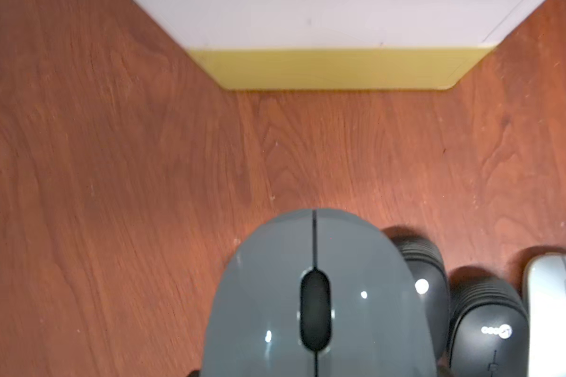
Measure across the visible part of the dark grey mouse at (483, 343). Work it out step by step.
Physical size ≈ 5.6 cm
Edges: (449, 343), (528, 345)
Size in the image = √((528 − 449)² + (345 − 343)²) = 79 px
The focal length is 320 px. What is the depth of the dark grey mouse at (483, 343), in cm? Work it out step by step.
Distance from the camera = focal length × physical size / size in the image = 320 × 5.6 / 79 = 22.7 cm
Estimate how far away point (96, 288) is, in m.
0.273
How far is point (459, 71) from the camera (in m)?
0.217
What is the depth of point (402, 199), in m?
0.260
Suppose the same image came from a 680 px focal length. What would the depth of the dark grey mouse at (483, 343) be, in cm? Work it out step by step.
Distance from the camera = focal length × physical size / size in the image = 680 × 5.6 / 79 = 48.2 cm
